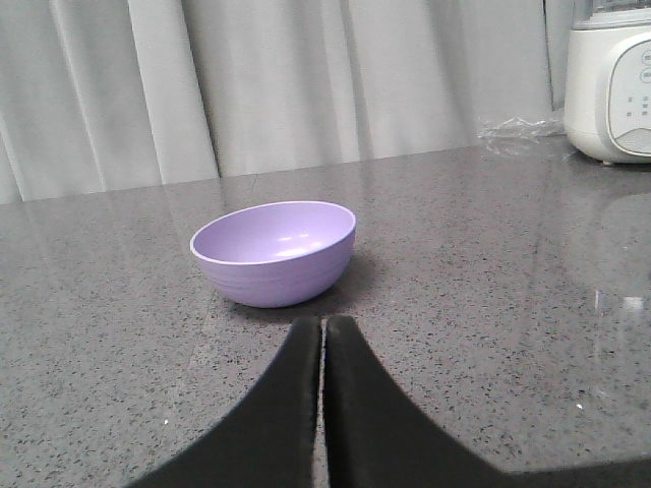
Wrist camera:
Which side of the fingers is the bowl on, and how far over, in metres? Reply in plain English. Probably 0.010 meters to the left.
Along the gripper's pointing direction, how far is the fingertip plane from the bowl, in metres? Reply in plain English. Around 0.223 meters to go.
